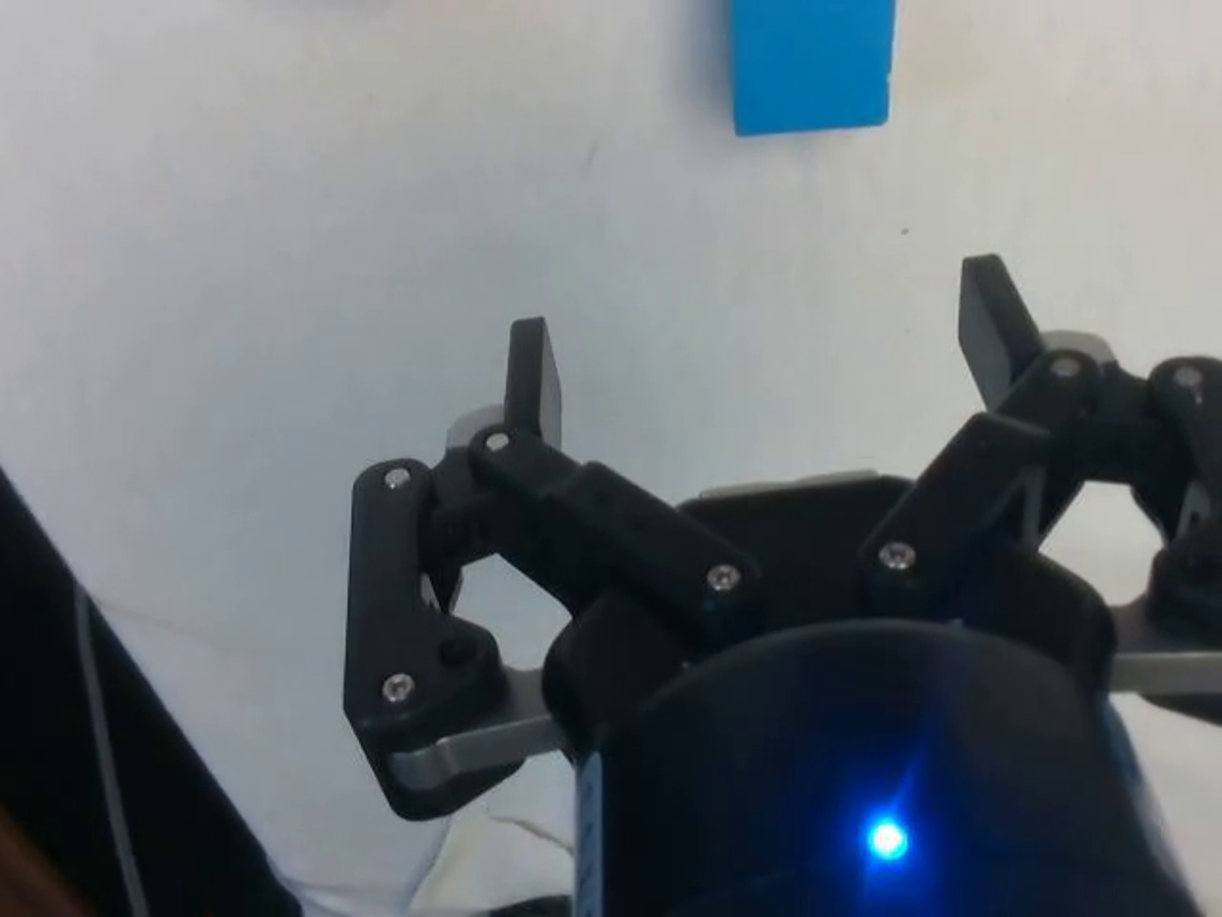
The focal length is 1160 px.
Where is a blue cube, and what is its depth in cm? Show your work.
Pixel: (812, 65)
Edge pixels: (730, 68), (890, 68)
Apparent size = 890 − 730 = 160 px
Real size ≈ 4.9 cm
Depth = focal length × real size / apparent size = 1160 × 4.9 / 160 = 35.5 cm
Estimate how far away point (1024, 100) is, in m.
0.415
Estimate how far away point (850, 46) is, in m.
0.354
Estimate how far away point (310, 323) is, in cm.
49.1
